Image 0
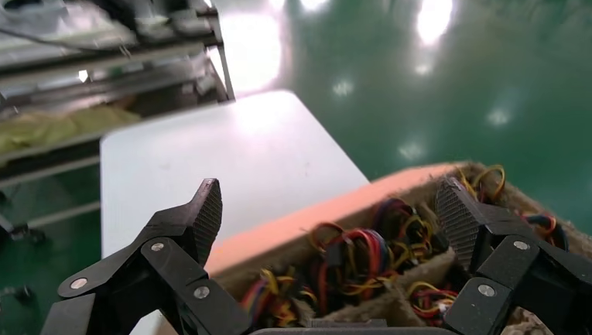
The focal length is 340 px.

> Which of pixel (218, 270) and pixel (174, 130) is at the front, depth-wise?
pixel (218, 270)
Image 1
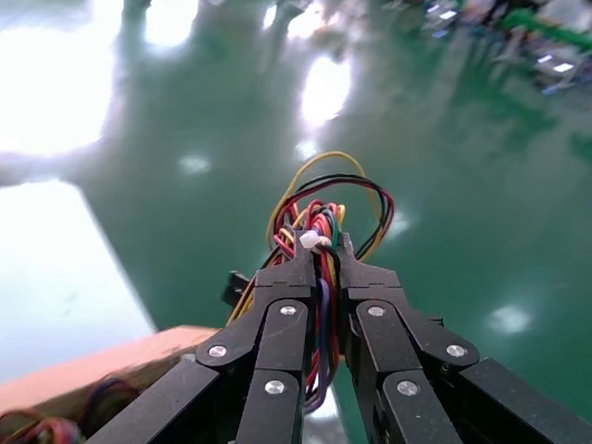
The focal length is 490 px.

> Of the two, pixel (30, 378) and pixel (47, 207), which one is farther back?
pixel (47, 207)
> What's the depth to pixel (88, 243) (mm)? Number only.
990
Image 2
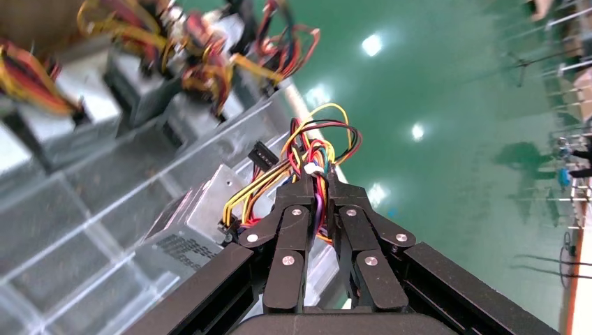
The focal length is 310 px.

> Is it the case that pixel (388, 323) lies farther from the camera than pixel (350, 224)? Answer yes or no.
no
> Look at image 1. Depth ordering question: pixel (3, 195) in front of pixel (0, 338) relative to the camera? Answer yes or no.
no
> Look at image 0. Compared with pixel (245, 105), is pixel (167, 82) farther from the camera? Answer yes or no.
yes
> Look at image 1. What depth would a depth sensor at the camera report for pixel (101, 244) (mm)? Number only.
994
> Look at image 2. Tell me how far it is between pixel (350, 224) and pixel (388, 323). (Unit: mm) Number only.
46
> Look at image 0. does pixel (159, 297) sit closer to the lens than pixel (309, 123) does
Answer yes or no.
yes
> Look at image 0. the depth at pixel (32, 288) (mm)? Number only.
1373
